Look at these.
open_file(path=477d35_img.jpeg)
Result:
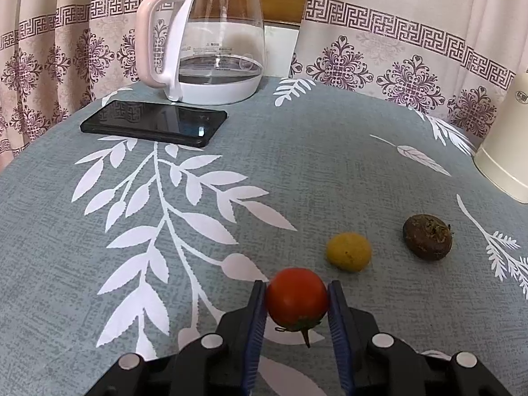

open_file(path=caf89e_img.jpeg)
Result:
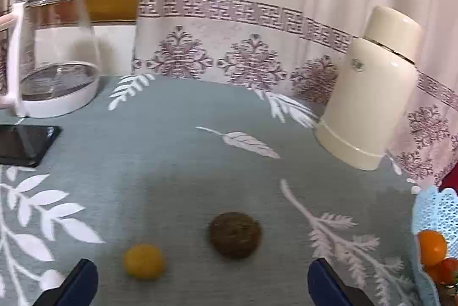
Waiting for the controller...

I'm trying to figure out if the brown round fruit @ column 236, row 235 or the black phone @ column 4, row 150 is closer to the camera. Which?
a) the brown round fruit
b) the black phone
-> a
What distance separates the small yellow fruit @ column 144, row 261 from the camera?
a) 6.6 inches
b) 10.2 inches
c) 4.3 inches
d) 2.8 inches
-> a
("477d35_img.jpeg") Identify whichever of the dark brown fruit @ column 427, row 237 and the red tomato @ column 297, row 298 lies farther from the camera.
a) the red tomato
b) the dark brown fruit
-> b
